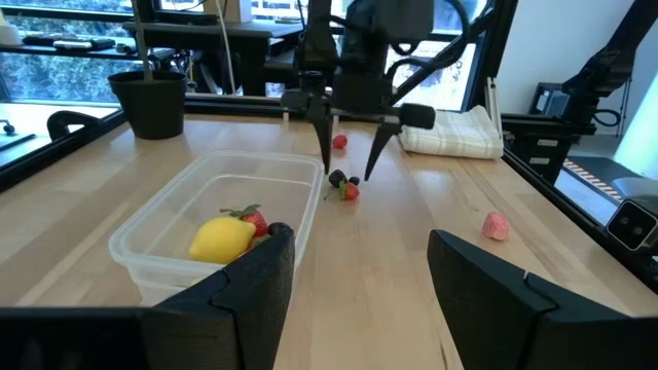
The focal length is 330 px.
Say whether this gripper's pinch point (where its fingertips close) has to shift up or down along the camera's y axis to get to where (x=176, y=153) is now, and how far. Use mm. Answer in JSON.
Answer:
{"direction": "up", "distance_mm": 72}

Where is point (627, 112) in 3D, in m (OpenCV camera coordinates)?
(2.205, -0.563, 2.456)

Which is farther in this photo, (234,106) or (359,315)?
(234,106)

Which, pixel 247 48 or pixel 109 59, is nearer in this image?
pixel 247 48

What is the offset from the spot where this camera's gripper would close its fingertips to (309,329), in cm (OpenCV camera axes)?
(-2.7, 8.9, 14.4)

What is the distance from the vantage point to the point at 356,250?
1.118 ft

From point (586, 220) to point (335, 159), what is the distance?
13.58 inches

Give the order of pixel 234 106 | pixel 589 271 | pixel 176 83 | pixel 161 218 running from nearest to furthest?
pixel 161 218
pixel 589 271
pixel 176 83
pixel 234 106

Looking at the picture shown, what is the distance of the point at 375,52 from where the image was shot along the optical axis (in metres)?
0.337

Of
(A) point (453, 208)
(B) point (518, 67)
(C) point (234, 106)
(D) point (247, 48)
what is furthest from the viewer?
(B) point (518, 67)

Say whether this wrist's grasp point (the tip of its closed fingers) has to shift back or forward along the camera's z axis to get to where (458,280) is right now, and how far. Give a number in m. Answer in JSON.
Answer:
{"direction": "back", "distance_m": 0.024}

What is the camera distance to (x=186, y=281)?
0.211m

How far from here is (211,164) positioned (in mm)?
335

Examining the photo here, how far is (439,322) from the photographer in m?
0.267

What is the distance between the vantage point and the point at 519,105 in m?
2.616

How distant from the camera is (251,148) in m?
0.553

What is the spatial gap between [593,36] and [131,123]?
3033 millimetres

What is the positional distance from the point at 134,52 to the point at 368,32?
1.538m

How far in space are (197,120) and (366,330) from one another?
55.6 centimetres

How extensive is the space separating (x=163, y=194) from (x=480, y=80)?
0.612 meters

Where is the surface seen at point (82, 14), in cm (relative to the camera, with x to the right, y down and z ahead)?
(-196.4, -136.3, 259.3)

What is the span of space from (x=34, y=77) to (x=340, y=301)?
3.557 metres

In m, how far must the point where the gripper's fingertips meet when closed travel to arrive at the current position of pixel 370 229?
0.270

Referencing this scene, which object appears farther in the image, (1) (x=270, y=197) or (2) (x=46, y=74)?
(2) (x=46, y=74)

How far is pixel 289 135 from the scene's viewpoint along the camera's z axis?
62.5 centimetres

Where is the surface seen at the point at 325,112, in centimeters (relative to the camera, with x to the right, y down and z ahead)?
(-0.8, -9.0, 39.6)

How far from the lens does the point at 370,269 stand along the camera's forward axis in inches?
12.49
